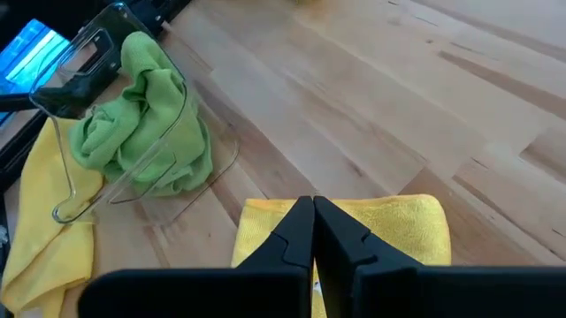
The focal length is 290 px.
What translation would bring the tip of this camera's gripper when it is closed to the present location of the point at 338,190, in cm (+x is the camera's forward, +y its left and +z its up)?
(16.7, -3.7, -1.0)

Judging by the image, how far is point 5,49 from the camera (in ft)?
2.478

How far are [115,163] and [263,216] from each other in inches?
7.00

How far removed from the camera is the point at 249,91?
1.199 ft

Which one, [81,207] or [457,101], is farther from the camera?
[81,207]

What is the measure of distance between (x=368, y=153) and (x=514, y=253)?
135mm

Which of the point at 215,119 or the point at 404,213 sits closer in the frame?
the point at 404,213

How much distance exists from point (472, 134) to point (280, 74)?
0.218m

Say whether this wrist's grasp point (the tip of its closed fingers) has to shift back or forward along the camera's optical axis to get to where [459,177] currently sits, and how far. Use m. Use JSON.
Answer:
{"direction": "forward", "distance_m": 0.130}

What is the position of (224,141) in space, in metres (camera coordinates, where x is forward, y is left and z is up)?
(0.352, 0.079, 0.023)

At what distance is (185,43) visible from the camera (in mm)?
456

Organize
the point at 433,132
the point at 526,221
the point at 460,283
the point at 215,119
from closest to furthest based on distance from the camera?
the point at 460,283 → the point at 526,221 → the point at 433,132 → the point at 215,119

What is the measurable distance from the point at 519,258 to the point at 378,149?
0.438ft

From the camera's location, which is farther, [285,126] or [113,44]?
[113,44]

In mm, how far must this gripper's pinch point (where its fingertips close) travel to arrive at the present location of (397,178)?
173

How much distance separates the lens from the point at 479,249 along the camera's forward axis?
21.7 centimetres

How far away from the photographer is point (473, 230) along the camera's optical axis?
22.2 cm

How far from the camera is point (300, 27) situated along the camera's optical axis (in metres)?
0.371

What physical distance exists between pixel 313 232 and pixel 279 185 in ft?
0.730

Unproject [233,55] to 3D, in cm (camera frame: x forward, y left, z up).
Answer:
(40.2, 7.7, 14.7)

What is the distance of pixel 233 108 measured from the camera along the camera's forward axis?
1.200 feet

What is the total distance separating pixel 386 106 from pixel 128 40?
287 millimetres

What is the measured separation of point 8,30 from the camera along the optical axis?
2.401 feet

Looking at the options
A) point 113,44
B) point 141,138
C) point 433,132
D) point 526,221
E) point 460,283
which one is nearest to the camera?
point 460,283

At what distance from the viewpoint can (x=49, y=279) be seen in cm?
32.7

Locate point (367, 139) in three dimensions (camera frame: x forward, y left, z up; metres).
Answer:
(0.282, -0.078, 0.021)

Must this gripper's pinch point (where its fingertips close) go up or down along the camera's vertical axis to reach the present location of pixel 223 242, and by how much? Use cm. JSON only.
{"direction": "down", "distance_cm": 6.9}
